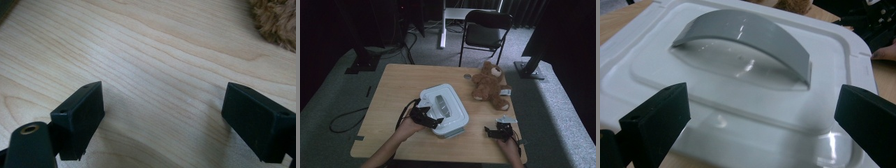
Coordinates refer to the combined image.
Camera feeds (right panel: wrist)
> Now find how far the spot at pixel (x=871, y=22) is from the spot at pixel (x=629, y=15). [m] Reply in plain English.
Estimated: 0.517 m.
> Find the distance between the spot at pixel (x=629, y=15) and the camera. [m] Reply in plain English.
0.361 m.
> Please report the distance between the lens and the spot at pixel (x=659, y=158). [m] Reply in plain English.
Maybe 0.063 m.
> Depth of the spot at pixel (x=622, y=24) from the viewer, in m? Reply in plain English.
It's about 0.343 m away.
> Depth to the spot at pixel (x=871, y=22), please. [m] Reply in plain English.
It's 0.268 m away.
> Quick one: depth of the spot at pixel (x=888, y=29), in m? Reply in plain English.
Somewhere near 0.251 m.
> Give the depth of the spot at pixel (x=871, y=108) relative to the camera. [m] Reply in plain English.
Looks like 0.067 m.
> Based on this photo, what's the distance between the spot at pixel (x=871, y=108) and the spot at pixel (x=888, y=54), in m? Reply in plain English.
Best guess: 0.309 m.
